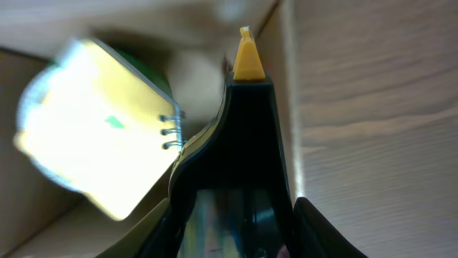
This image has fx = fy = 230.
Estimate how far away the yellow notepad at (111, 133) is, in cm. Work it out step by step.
Physical size ~ 7.9 cm
Endpoints: (50, 87), (163, 172)
Size in pixels = sqrt((163 - 50)**2 + (172 - 87)**2) = 141 px
Depth = focal length * physical size / size in pixels = 230 * 7.9 / 141 = 12.9 cm
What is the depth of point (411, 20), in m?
0.223
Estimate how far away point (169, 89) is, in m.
0.216
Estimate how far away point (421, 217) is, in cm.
25.3
